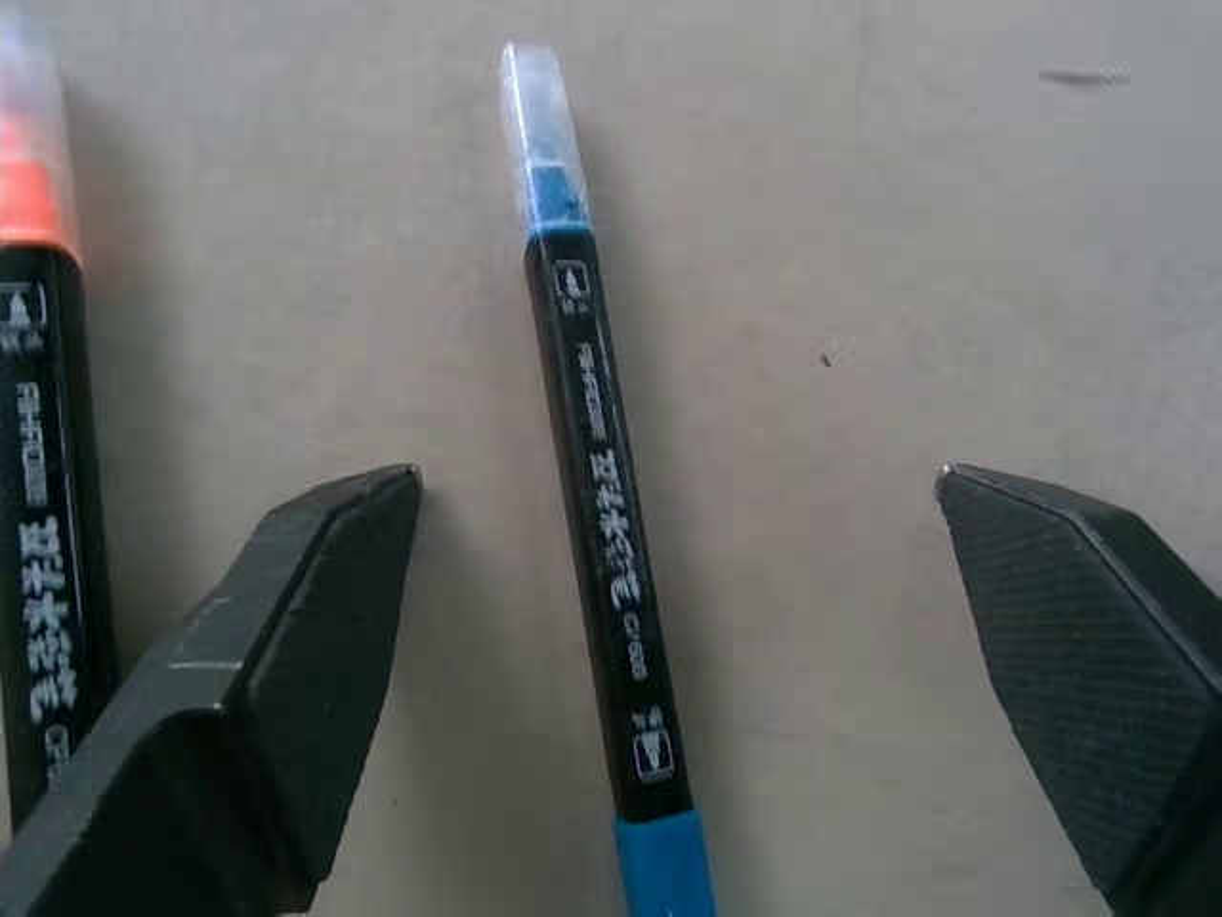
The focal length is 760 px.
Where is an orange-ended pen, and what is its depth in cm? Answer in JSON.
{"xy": [41, 480], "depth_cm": 8.8}
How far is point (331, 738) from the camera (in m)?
0.069
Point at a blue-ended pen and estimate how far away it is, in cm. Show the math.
Pixel: (606, 556)
Endpoints: (561, 488), (635, 476)
Apparent span = √((635 − 561)² + (488 − 476)²) = 75 px
Actual span ≈ 1.0 cm
Distance from the camera = focal length × actual span ÷ apparent span = 760 × 1.0 ÷ 75 = 10.1 cm
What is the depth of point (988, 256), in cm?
14.1
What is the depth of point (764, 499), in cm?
11.6
